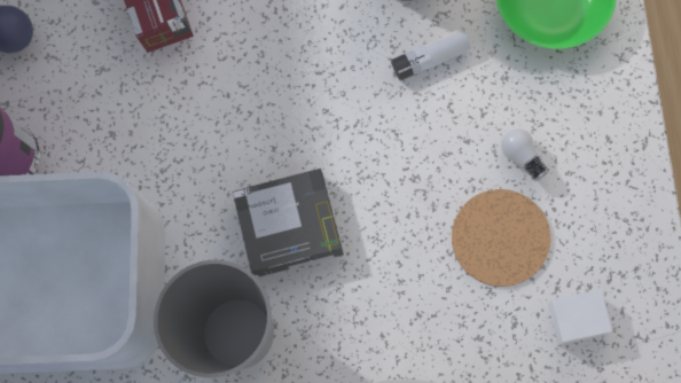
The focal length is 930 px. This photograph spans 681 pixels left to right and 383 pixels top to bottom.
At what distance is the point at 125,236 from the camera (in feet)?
2.691

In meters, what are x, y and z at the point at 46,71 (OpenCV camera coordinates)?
(-0.269, -0.109, 0.871)

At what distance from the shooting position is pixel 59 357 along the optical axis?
0.719 meters

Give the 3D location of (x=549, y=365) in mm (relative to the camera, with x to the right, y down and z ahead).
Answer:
(175, 145, 764)

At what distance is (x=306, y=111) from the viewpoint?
84.0 cm

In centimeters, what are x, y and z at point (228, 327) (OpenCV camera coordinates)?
(-9.5, 11.6, 79.1)

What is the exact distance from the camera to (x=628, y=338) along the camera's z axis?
2.507 feet

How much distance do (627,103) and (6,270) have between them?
0.565 m

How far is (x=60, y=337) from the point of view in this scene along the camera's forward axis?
80.2cm

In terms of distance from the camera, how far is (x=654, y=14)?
1483 mm

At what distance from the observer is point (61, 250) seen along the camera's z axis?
822 mm

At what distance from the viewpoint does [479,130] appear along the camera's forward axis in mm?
822

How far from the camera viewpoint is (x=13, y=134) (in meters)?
0.790

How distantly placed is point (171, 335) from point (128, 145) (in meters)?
0.207
